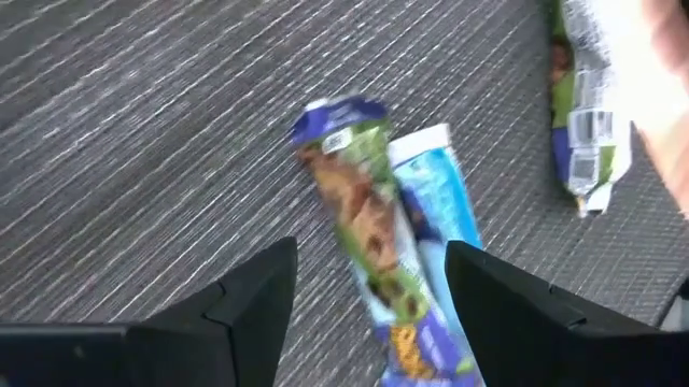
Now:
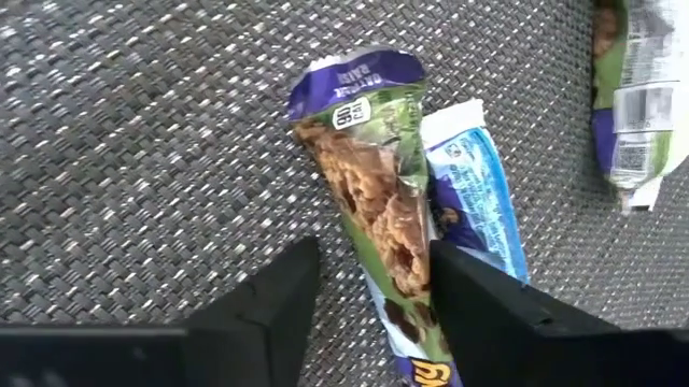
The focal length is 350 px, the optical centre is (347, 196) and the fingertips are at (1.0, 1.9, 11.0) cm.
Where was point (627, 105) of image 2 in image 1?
[577, 125]
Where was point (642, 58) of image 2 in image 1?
[587, 87]
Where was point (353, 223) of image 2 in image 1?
[339, 220]
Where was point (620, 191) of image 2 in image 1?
[577, 197]
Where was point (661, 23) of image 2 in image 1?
[600, 59]
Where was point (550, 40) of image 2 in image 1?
[509, 73]
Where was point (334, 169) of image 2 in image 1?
[325, 181]
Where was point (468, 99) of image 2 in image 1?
[436, 124]
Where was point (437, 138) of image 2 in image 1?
[403, 156]
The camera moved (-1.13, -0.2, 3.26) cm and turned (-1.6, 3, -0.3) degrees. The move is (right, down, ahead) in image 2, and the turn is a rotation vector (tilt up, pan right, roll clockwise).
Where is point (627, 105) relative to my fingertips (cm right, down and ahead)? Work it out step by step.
Same point in image 1: (577, 125)
Lens distortion: small
Without the rotation = (577, 125) rotated by (1.6, -3, 0.3) degrees = (553, 118)
Parallax in x = 553 - 627 = -74 px
Pixels from centre = 553 - 347 = 206 px
Depth = (focal length * move right - pixels from centre * move ahead) / parallax = (350 * (-1.13) - 206 * 3.26) / (-74) = (-395.5 - 671.56) / (-74) = -1067.06 / (-74) = 14.4 cm
Right of the camera: about 11.7 cm
Down from the camera: about -3.8 cm
Offset = (right, down, depth) - fingertips = (11.7, -3.8, 14.4) - (1.0, 1.9, 11.0) = (10.7, -5.7, 3.4) cm
Between the fingers? no
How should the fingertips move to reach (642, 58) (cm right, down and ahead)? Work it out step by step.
Same point in image 1: (587, 87)
Lens distortion: small
Without the rotation = (587, 87) rotated by (1.6, -3, 0.3) degrees = (564, 81)
Parallax in x = 564 - 642 = -78 px
Pixels from centre = 564 - 347 = 217 px
Depth = (focal length * move right - pixels from centre * move ahead) / parallax = (350 * (-1.13) - 217 * 3.26) / (-78) = (-395.5 - 707.42) / (-78) = -1102.92 / (-78) = 14.1 cm
Right of the camera: about 12.1 cm
Down from the camera: about -5.7 cm
Offset = (right, down, depth) - fingertips = (12.1, -5.7, 14.1) - (1.0, 1.9, 11.0) = (11.1, -7.6, 3.1) cm
Between the fingers? no
